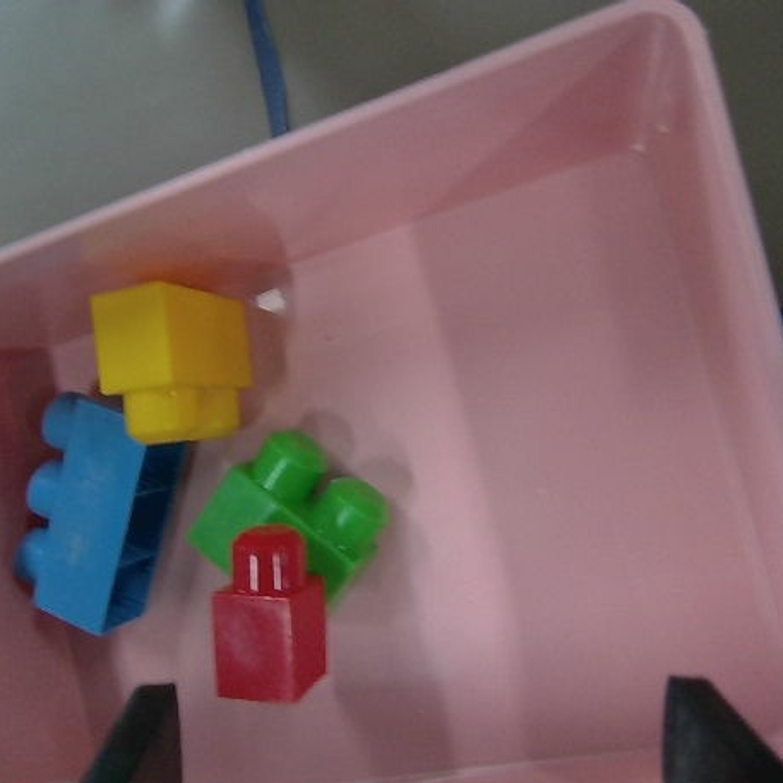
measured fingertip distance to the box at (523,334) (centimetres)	18
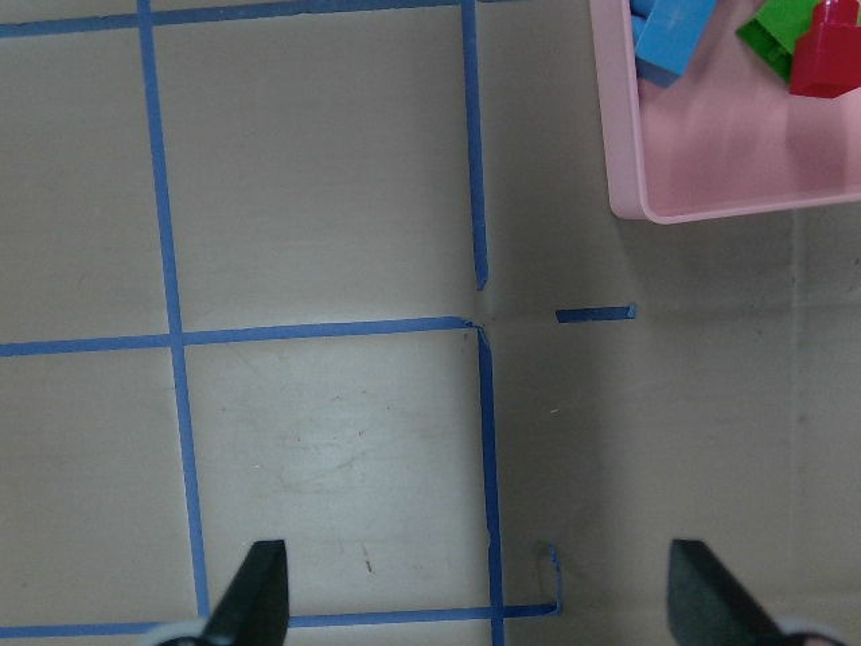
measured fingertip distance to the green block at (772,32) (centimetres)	43
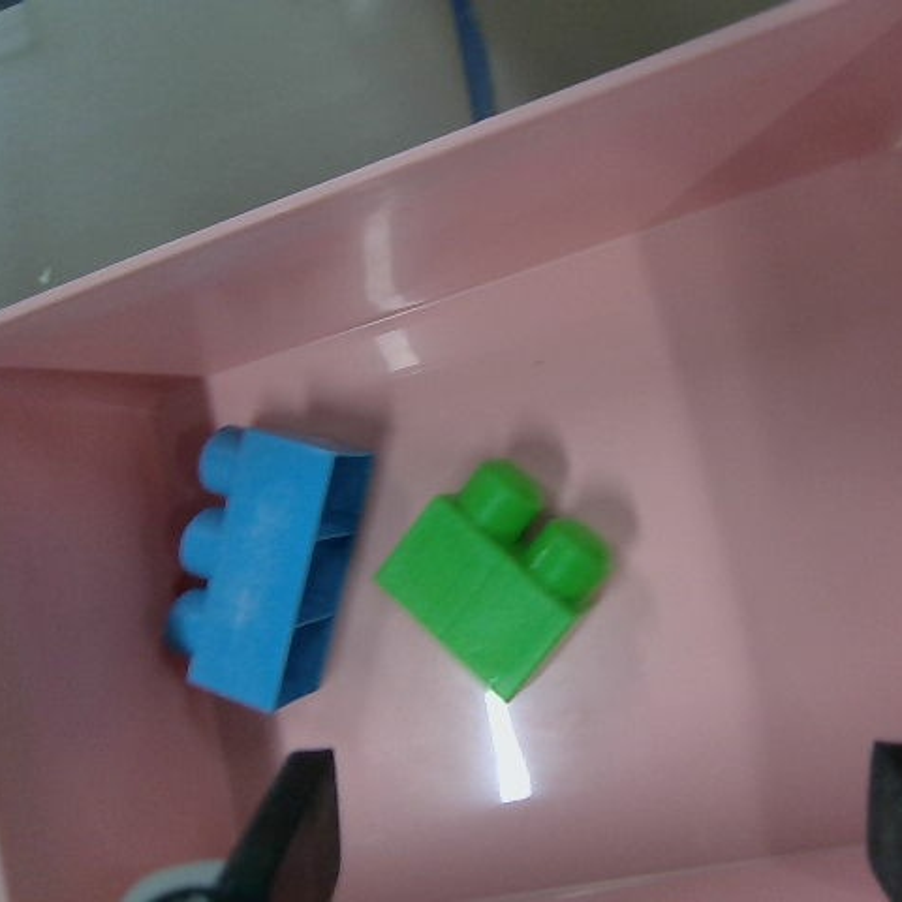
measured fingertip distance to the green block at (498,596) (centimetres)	13
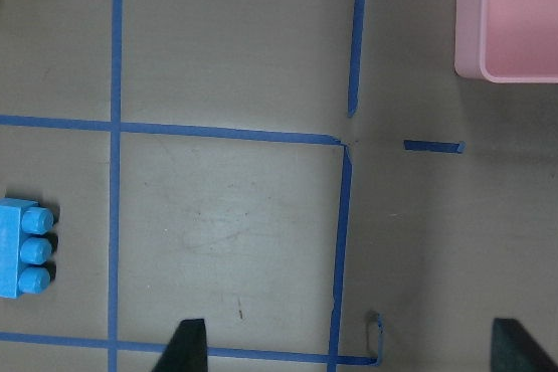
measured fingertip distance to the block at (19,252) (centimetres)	44
